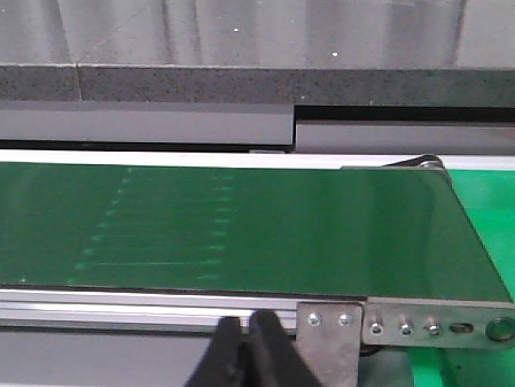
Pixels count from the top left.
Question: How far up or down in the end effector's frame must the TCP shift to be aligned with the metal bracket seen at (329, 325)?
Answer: down 9.4 centimeters

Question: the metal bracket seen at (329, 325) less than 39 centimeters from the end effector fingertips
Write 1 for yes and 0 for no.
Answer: 1

